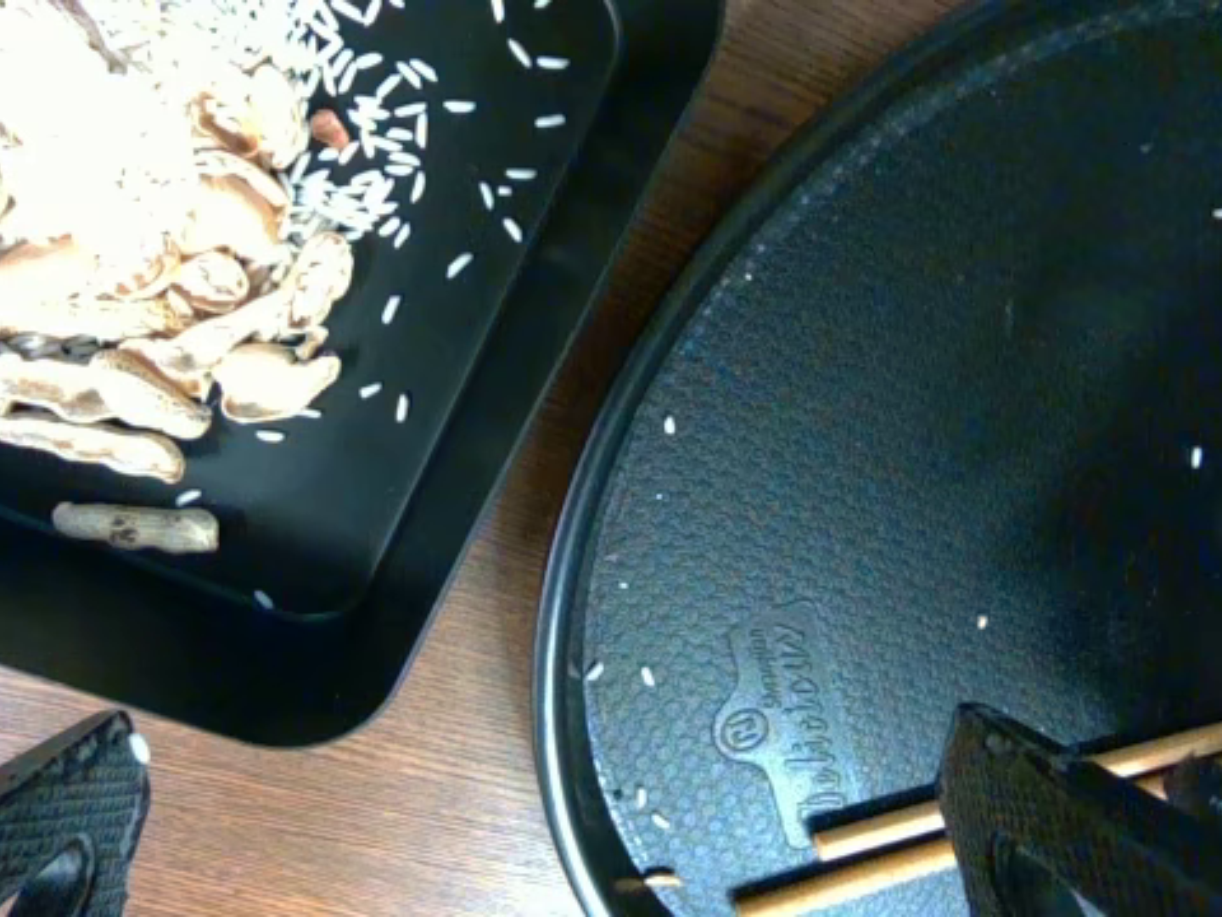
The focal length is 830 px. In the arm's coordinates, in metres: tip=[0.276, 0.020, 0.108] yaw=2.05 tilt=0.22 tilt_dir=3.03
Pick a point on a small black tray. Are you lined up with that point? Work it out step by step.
Small black tray: pixel (474, 383)
Where the gripper would land: (491, 510)
Gap right in the picture ≈ -0.002 m
Gap up in the picture ≈ 0.022 m
Picture right, in the arm's axes = (cos(yaw), sin(yaw)) = (cos(2.05), sin(2.05)) = (-0.461, 0.887)
Picture up, in the arm's axes = (-sin(yaw), cos(yaw)) = (-0.887, -0.461)
Move = gap right · picture right + gap up · picture up = -0.002 · (-0.461, 0.887) + 0.022 · (-0.887, -0.461) = (-0.019, -0.012) m
New position = tip + move = (0.276, 0.020) + (-0.019, -0.012) = (0.257, 0.008) m
Length of the move = √((-0.019)² + (-0.012)²) = 0.022 m
Lined up (within 0.02 m)? 0.022 ≥ 0.02, so no
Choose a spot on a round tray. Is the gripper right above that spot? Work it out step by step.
Round tray: pixel (1006, 383)
Where the gripper would land: (491, 510)
Gap right in the picture ≈ 0.142 m
Gap up in the picture ≈ 0.021 m
Picture right, in the arm's axes = (cos(yaw), sin(yaw)) = (cos(2.05), sin(2.05)) = (-0.461, 0.887)
Picture up, in the arm's axes = (-sin(yaw), cos(yaw)) = (-0.887, -0.461)
Move = gap right · picture right + gap up · picture up = 0.142 · (-0.461, 0.887) + 0.021 · (-0.887, -0.461) = (-0.084, 0.116) m
New position = tip + move = (0.276, 0.020) + (-0.084, 0.116) = (0.192, 0.136) m
Length of the move = √((-0.084)² + 0.116²) = 0.143 m
Lined up (within 0.02 m)? 0.143 ≥ 0.02, so no
